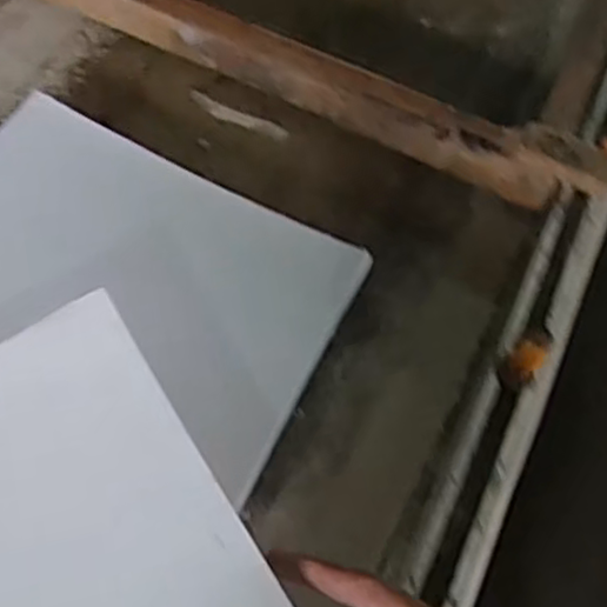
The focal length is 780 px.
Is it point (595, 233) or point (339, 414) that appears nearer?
point (339, 414)

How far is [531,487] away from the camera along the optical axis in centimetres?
129.4

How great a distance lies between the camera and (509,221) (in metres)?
0.600

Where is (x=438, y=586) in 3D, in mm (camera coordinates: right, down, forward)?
(65, 139, 405)

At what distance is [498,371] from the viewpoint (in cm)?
47.9

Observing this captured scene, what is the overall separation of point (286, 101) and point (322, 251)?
0.161 metres

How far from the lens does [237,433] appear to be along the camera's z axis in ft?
1.459

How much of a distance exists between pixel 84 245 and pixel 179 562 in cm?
24.3

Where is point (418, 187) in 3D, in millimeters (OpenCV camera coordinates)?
(85, -88, 601)

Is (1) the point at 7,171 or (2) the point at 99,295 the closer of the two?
(2) the point at 99,295

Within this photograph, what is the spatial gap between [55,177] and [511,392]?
312 mm

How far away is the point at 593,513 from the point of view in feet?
3.984

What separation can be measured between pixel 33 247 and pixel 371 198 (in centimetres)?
24.6

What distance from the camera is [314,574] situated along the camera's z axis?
317 millimetres

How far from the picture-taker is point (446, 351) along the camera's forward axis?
521 mm

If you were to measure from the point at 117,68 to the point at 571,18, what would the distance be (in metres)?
0.420

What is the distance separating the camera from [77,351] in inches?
12.73

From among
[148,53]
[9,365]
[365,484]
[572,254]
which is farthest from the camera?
[148,53]

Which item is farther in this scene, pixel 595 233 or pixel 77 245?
pixel 595 233

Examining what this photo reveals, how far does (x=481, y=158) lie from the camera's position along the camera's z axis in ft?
1.872

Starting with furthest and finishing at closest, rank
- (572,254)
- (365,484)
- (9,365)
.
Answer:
(572,254)
(365,484)
(9,365)

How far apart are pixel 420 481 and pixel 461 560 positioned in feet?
0.202

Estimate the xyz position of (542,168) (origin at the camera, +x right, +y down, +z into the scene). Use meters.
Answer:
(0.164, -0.094, 0.559)
